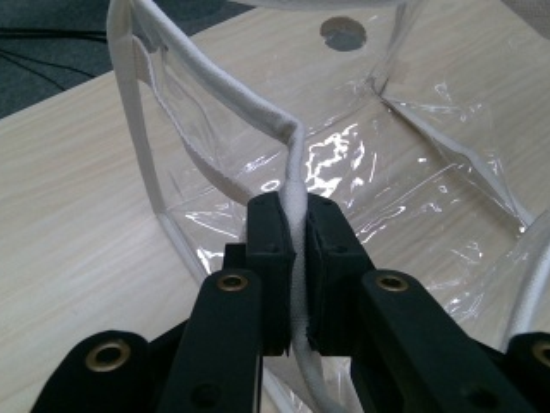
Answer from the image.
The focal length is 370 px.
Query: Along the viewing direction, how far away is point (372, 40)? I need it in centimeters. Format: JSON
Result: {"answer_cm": 40.3}
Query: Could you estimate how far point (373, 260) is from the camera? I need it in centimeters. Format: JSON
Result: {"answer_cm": 30.2}
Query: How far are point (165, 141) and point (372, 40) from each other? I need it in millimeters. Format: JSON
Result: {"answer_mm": 246}
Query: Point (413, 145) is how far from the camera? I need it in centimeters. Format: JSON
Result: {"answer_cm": 35.0}
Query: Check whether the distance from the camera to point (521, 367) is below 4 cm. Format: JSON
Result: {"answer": false}
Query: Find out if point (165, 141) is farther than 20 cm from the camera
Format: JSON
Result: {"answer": true}
